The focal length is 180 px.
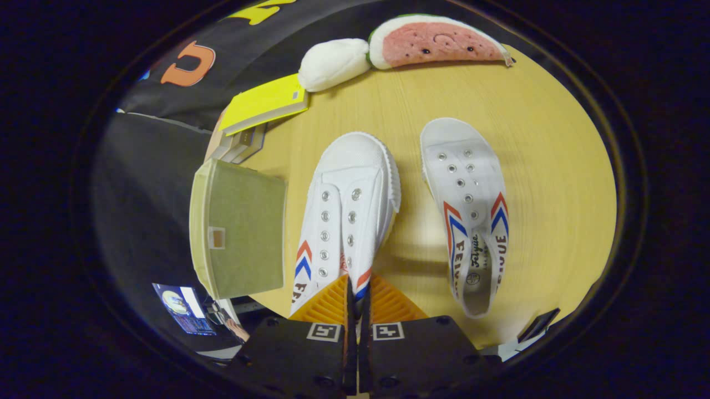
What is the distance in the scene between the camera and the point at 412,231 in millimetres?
214

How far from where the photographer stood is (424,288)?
7.45 inches

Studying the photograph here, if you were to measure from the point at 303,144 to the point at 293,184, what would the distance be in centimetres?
10.1

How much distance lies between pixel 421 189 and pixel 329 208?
128 mm

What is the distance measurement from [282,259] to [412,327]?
0.329 m

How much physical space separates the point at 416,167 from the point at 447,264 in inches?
5.80

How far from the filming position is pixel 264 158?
1.353 ft

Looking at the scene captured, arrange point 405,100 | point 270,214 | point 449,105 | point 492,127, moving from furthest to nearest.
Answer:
point 270,214
point 405,100
point 449,105
point 492,127

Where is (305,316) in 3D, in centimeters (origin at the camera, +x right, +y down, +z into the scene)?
(-3.1, 7.3, 7.9)

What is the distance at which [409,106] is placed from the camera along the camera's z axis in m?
0.243

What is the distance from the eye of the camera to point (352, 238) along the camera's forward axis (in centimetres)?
12.9

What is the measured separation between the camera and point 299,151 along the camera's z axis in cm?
34.7

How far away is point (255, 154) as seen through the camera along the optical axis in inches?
17.34

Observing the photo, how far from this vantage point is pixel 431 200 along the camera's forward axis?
0.683 ft

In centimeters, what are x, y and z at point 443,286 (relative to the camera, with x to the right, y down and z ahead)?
(10.1, 11.4, 17.7)

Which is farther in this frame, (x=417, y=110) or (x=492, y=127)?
(x=417, y=110)

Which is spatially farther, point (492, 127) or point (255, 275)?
point (255, 275)
